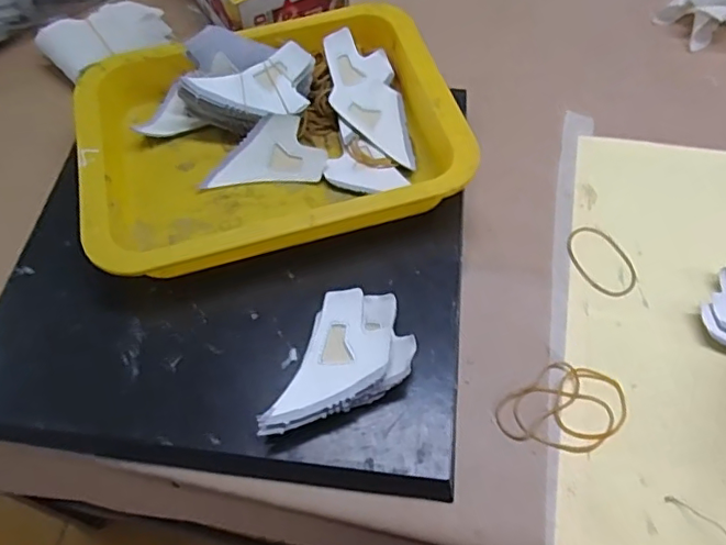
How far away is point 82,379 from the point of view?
1.207 ft

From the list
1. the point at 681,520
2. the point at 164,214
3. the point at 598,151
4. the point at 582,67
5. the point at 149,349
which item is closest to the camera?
the point at 681,520

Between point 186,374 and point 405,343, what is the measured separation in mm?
133

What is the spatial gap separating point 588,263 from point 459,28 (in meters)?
0.258

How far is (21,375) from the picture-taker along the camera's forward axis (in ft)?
1.214

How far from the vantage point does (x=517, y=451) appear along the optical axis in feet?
1.187

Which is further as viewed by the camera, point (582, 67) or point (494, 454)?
point (582, 67)

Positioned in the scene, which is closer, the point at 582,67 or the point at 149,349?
the point at 149,349

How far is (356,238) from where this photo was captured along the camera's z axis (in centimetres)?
41.0

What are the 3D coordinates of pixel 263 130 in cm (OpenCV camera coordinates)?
(-7.0, -10.0, 43.3)

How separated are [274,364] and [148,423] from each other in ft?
0.257

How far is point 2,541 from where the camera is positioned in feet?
3.211

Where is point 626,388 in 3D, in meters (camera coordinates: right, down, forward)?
(0.162, 0.071, 0.377)

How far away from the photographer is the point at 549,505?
0.346 meters

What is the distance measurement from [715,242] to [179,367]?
36.2cm

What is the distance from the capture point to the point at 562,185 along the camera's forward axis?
45.9 centimetres

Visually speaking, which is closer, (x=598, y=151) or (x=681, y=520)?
(x=681, y=520)

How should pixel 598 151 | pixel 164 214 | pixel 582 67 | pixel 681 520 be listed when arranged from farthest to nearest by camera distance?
1. pixel 582 67
2. pixel 598 151
3. pixel 164 214
4. pixel 681 520

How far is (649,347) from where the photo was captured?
0.390 m

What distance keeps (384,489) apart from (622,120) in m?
0.339

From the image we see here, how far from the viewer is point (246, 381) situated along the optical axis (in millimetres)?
364

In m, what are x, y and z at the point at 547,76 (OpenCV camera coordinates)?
(0.154, -0.164, 0.514)

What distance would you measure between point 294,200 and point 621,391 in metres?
0.245
